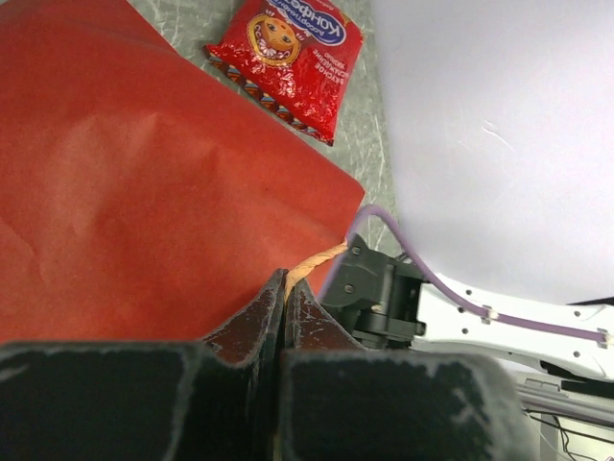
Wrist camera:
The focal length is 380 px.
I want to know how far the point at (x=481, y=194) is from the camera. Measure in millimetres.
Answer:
771
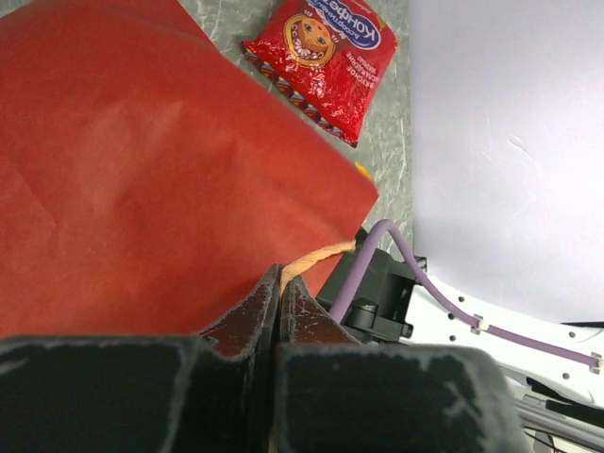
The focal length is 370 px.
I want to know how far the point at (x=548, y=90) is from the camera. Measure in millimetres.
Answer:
662
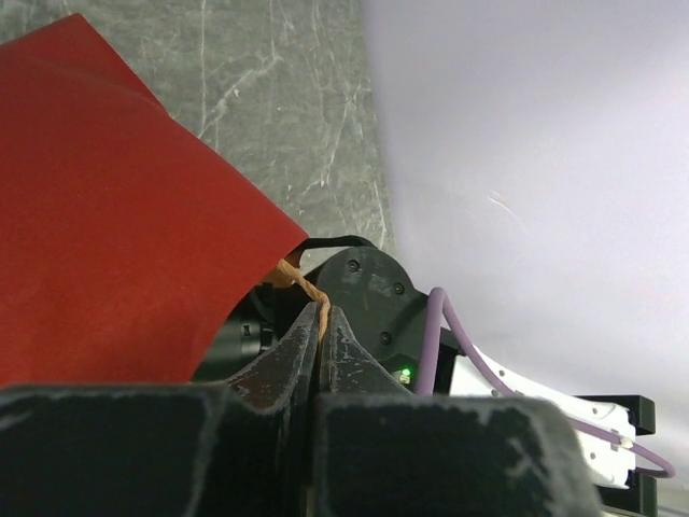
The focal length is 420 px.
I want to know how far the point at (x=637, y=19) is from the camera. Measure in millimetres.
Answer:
597
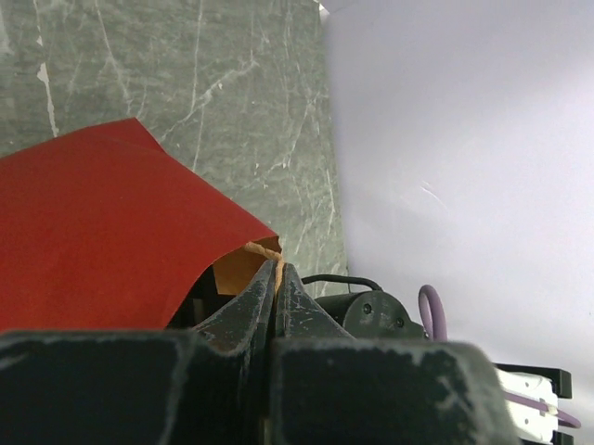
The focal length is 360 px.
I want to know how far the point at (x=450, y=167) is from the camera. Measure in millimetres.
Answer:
767
